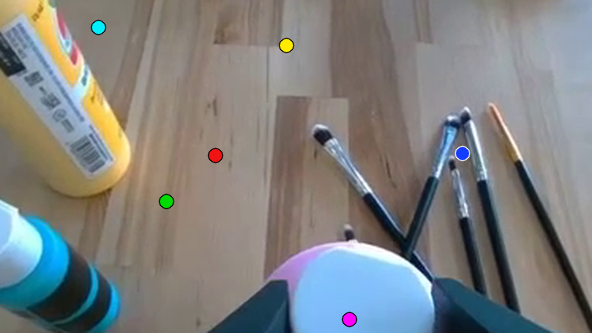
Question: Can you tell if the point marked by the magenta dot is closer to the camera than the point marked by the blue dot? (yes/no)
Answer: Yes

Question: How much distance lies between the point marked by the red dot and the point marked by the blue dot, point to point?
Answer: Approx. 14.3 centimeters

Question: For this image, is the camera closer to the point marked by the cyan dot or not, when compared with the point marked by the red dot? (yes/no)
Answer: No

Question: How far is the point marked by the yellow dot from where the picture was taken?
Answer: Approx. 34.1 centimeters

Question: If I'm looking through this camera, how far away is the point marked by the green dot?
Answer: Approx. 28.5 centimeters

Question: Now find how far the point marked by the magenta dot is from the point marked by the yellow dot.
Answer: Approx. 27.3 centimeters

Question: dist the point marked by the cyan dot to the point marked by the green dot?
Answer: Approx. 14.1 centimeters

